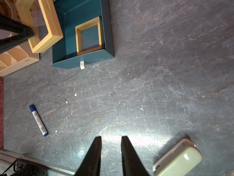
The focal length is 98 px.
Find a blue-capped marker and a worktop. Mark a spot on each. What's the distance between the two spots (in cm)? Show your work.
Blue-capped marker: at (38, 120), depth ≈ 39.6 cm
Worktop: at (168, 76), depth ≈ 23.1 cm
Offset in the image plane ≈ 45.3 cm
Depth offset = 39.6 − 23.1 = 16.5 cm
Distance = √(offset in the image plane² + depth offset²) = √(45.3² + 16.5²) = 48.2 cm
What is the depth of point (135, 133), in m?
0.257
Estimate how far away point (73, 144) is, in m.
0.336
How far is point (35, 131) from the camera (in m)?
0.421
